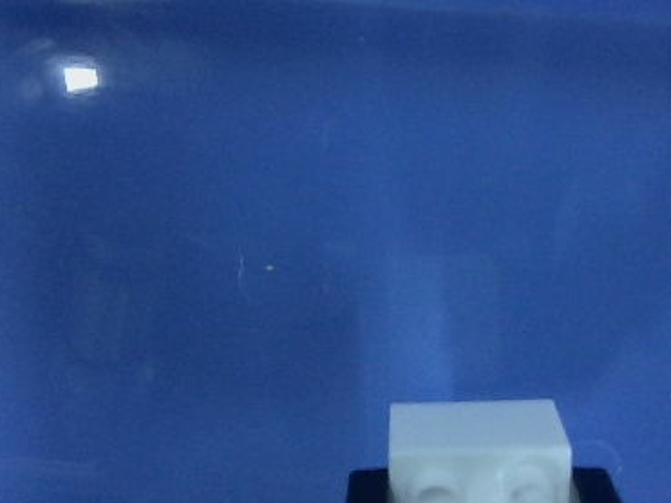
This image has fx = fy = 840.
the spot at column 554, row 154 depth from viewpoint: 18 cm.
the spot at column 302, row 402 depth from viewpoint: 20 cm.
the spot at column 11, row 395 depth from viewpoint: 20 cm.
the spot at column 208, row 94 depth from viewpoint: 18 cm.
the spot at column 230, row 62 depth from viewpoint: 18 cm.
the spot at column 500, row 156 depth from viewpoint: 18 cm.
